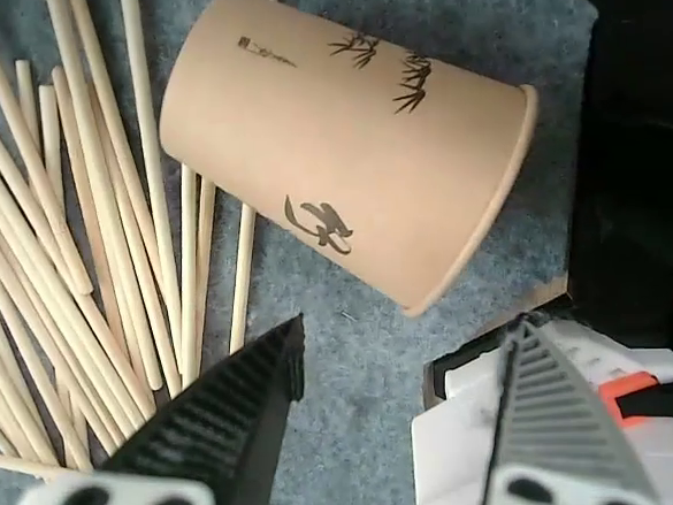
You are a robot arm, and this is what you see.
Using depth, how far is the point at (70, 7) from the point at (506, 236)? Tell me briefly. 0.172 metres or so.
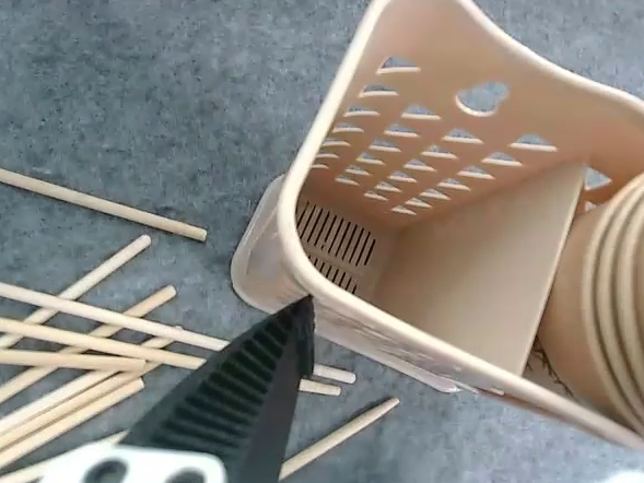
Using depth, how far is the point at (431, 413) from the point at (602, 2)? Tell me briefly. 0.266 metres or so.
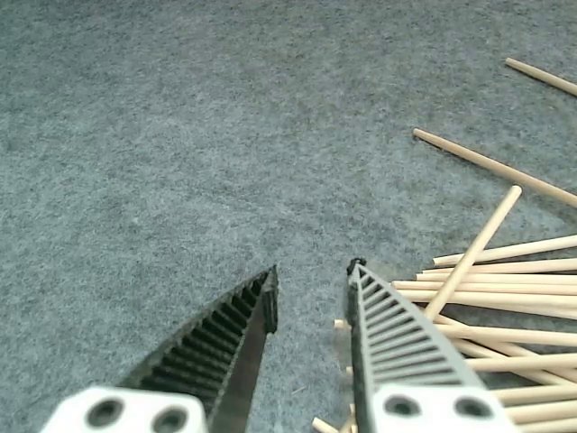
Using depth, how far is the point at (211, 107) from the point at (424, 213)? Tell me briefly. 0.150 metres or so.
